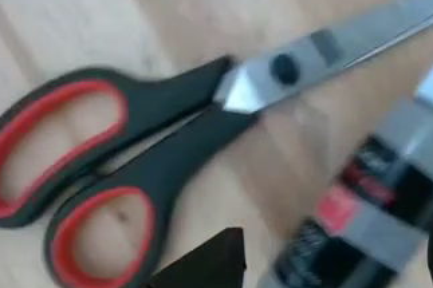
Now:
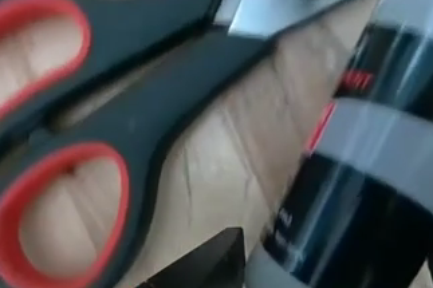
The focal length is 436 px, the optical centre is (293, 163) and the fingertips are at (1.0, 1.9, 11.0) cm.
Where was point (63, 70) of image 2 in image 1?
[107, 132]
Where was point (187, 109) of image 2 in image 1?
[194, 162]
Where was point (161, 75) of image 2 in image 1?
[177, 137]
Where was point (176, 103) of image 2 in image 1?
[187, 158]
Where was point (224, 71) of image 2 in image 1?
[221, 135]
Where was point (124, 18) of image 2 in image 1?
[150, 95]
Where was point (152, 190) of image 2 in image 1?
[168, 221]
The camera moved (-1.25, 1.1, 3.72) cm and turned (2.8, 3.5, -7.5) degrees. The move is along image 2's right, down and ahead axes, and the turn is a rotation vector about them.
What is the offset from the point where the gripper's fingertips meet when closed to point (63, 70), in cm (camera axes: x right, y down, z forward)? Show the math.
Match in image 1: (107, 132)
Lens distortion: small
Corrected for the turn = (107, 132) rotated by (-2.8, -3.5, 7.5) degrees = (80, 126)
Shift in y = 126 − 70 = 56 px
Pixels from centre = 126 − 163 = -37 px
Depth = (focal length × move down − pixels from centre × move ahead) / shift = (436 × 1.1 − (-37) × 3.72) / 56 = (479.6 − (-137.64)) / 56 = 617.24 / 56 = 11.0 cm
Right of the camera = (x − centre x) × depth / focal length = (63 − 293) × 11.0 / 436 = -5.8 cm
Down from the camera = (y − centre y) × depth / focal length = (70 − 163) × 11.0 / 436 = -2.3 cm
Offset = (right, down, depth) − fingertips = (-5.8, -2.3, 11.0) − (1.0, 1.9, 11.0) = (-6.8, -4.2, 0.0) cm
Would closing now pinch that exact spot? no
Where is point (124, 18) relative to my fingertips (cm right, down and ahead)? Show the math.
Match in image 1: (150, 95)
Lens distortion: small
Corrected for the turn = (150, 95) rotated by (-2.8, -3.5, 7.5) degrees = (130, 95)
Shift in y = 95 − 18 = 77 px
Pixels from centre = 95 − 163 = -68 px
Depth = (focal length × move down − pixels from centre × move ahead) / shift = (436 × 1.1 − (-68) × 3.72) / 77 = (479.6 − (-252.96)) / 77 = 732.56 / 77 = 9.5 cm
Right of the camera = (x − centre x) × depth / focal length = (124 − 293) × 9.5 / 436 = -3.7 cm
Down from the camera = (y − centre y) × depth / focal length = (18 − 163) × 9.5 / 436 = -3.2 cm
Offset = (right, down, depth) − fingertips = (-3.7, -3.2, 9.5) − (1.0, 1.9, 11.0) = (-4.7, -5.1, -1.5) cm
Would closing now pinch that exact spot? no
